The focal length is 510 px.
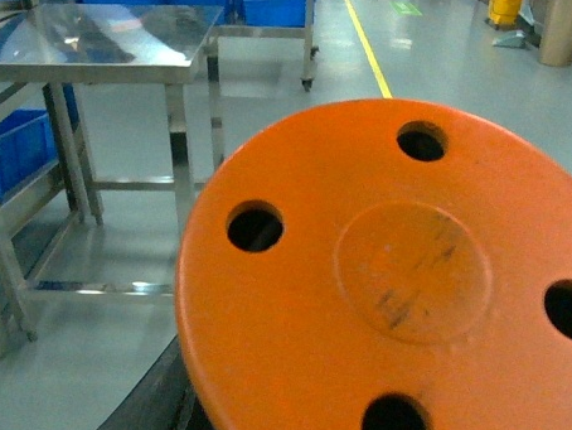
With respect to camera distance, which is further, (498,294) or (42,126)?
(42,126)

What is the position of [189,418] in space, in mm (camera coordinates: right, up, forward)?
(-15, -31, 78)

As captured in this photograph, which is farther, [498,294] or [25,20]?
[25,20]

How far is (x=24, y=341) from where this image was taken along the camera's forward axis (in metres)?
1.41

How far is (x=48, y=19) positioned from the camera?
1.30 metres

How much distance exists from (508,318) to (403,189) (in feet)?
0.08

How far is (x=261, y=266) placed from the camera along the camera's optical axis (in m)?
0.08

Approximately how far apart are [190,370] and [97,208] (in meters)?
1.90

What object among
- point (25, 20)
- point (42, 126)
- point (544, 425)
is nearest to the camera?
point (544, 425)

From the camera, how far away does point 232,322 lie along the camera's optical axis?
0.245 feet

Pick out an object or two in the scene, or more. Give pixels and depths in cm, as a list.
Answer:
- big orange disc (421,296): 7.6 cm

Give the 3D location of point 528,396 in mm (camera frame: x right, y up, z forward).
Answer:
(33, -24, 70)

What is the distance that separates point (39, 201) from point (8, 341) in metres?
0.48

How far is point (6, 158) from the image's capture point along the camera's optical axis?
1.52 meters

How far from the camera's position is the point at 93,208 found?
1841mm

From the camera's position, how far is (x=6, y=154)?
1518 mm

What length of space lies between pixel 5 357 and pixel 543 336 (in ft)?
5.11

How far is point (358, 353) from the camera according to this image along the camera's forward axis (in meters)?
0.07
